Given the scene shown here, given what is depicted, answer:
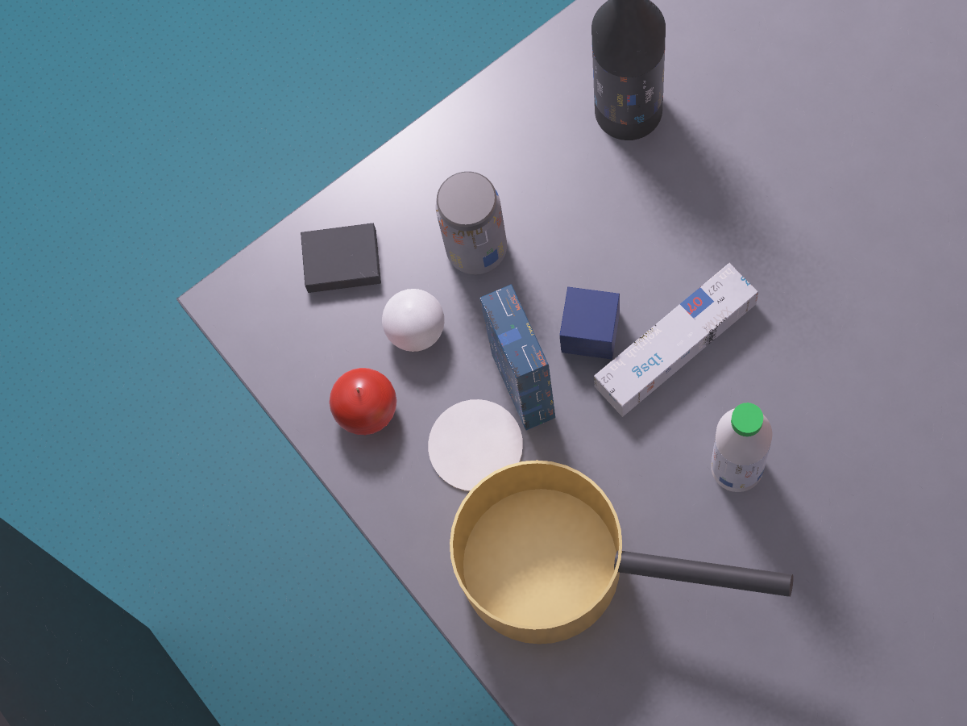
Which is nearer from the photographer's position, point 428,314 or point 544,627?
point 544,627

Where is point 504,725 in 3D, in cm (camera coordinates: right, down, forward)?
(3.2, 54.8, 277.7)

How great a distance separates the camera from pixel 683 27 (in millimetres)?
2082

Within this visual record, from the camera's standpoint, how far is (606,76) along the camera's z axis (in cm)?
191.5

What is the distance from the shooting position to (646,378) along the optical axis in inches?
75.25

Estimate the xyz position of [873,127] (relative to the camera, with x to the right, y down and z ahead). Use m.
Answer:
(0.430, -0.259, 2.024)

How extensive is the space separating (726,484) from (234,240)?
139.4cm

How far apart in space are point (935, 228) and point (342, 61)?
1.437 m

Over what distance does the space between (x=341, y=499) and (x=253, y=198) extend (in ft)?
4.109

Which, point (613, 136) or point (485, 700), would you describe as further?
point (485, 700)

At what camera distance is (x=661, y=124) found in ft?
6.708

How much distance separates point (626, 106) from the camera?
196.3 centimetres

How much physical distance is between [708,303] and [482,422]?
0.885 feet

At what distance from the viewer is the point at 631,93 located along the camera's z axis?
1.933 metres

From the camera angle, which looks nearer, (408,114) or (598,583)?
(598,583)

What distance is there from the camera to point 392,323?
1.931 m

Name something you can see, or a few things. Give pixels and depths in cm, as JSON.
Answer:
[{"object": "jar", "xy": [471, 223], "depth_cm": 187.8}, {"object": "bottle", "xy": [740, 448], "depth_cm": 177.6}]

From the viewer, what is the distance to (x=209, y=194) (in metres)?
3.098
